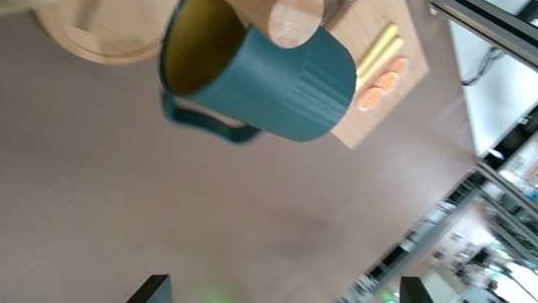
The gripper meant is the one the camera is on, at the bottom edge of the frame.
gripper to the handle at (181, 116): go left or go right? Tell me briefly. Left!
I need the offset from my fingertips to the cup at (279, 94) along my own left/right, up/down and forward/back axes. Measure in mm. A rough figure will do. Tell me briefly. Go 4 millimetres left, 88 millimetres up and 30 millimetres forward.
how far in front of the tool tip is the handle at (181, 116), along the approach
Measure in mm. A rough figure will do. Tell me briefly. About 61 millimetres.
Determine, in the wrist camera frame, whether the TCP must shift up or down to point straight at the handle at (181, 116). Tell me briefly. Shift up.
